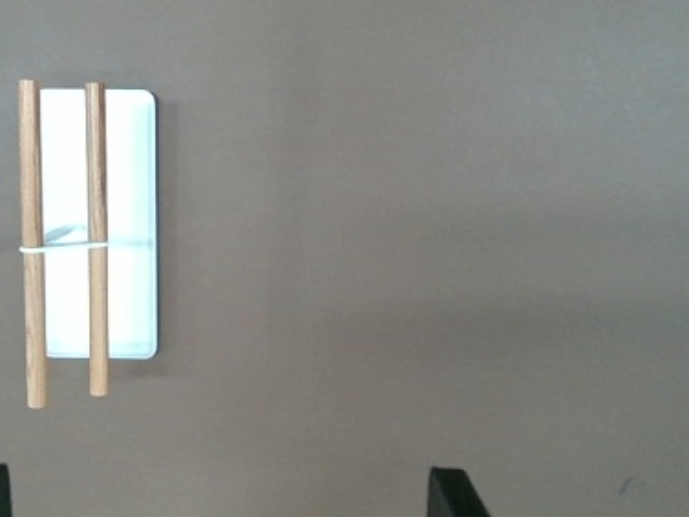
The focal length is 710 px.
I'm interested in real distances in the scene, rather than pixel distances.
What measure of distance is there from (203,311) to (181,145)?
0.498 ft

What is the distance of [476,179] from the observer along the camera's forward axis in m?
0.651

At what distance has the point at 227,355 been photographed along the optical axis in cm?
64.8

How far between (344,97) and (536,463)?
387 mm

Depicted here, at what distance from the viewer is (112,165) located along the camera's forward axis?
60.4 cm

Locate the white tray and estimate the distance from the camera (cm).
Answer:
(130, 163), 60.5 cm

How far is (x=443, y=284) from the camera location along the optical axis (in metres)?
0.662

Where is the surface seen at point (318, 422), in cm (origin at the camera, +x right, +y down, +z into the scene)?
(-2.5, 15.4, 66.7)

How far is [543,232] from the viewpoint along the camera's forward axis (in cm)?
66.5

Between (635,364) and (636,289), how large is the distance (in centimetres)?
7.1

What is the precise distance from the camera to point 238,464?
0.664 metres

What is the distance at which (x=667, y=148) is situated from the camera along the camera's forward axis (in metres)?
0.668

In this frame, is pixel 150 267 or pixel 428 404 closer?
pixel 150 267

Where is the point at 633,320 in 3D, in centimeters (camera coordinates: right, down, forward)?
(26.4, 5.7, 68.7)

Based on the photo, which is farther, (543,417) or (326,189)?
(543,417)

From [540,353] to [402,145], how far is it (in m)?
0.232

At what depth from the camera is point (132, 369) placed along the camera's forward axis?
2.098 feet
